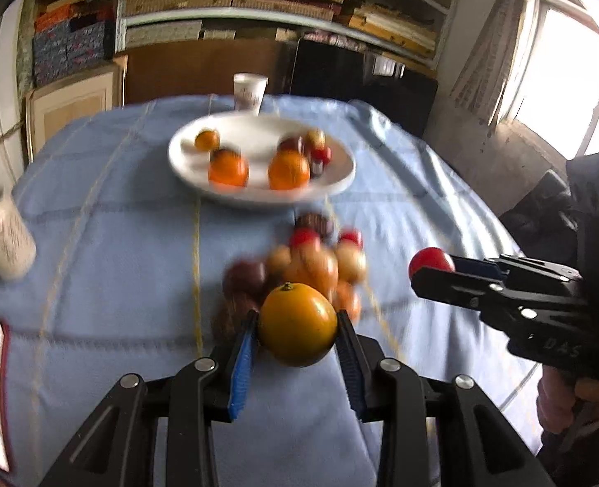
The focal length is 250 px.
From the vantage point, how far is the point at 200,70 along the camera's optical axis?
3.214 feet

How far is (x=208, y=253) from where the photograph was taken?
0.227 metres

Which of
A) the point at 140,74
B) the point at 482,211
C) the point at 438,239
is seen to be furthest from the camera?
the point at 140,74

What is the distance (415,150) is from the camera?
1.731 feet

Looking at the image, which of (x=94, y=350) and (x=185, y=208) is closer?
(x=94, y=350)

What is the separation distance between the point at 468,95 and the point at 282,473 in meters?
1.781

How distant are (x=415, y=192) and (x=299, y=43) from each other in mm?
1088

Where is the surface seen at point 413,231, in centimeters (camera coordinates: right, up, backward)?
(15.3, 1.7, -31.8)

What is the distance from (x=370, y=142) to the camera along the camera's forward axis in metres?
0.504

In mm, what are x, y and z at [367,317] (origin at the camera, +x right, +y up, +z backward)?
(61, -66, -215)

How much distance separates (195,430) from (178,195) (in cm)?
27.6

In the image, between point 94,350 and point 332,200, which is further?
point 332,200

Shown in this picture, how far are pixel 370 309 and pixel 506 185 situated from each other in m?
1.469

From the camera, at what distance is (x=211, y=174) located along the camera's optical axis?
0.854 ft

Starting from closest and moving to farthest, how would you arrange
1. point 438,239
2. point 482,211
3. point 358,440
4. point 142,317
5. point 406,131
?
point 358,440
point 142,317
point 438,239
point 482,211
point 406,131

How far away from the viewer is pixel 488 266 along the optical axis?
13.3 cm

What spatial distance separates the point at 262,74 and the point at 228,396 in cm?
140.6

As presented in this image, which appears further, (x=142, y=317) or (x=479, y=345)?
(x=479, y=345)

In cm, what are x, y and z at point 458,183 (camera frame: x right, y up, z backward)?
(33.2, 13.0, -44.8)

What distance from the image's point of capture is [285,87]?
46.87 inches

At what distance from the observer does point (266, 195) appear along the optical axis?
0.796ft

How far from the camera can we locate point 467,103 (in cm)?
113.1

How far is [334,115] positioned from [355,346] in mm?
635
